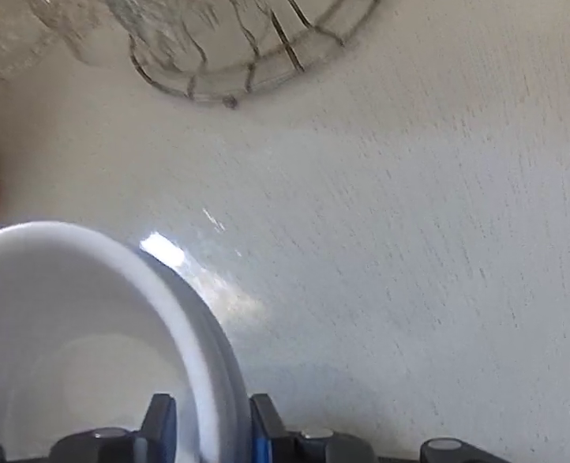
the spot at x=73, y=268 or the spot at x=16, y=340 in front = spot at x=73, y=268
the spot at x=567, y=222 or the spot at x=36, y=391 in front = spot at x=36, y=391
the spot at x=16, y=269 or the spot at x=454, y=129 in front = spot at x=16, y=269
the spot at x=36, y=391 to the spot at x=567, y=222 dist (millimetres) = 205
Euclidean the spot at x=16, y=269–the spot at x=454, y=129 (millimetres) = 183
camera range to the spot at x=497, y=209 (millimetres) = 222
